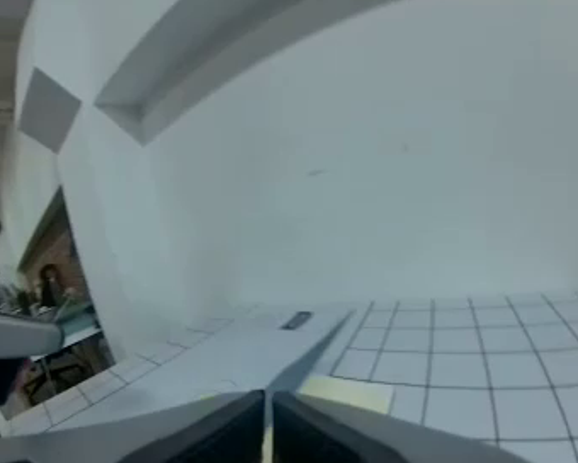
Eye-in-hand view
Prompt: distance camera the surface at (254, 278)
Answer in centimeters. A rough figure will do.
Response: 67 cm

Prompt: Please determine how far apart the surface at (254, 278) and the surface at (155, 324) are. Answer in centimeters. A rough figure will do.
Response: 38 cm

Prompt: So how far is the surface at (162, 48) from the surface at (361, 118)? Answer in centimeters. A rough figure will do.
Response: 54 cm

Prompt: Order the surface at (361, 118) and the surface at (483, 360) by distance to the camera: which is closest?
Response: the surface at (483, 360)

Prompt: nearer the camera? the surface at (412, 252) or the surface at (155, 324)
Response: the surface at (412, 252)

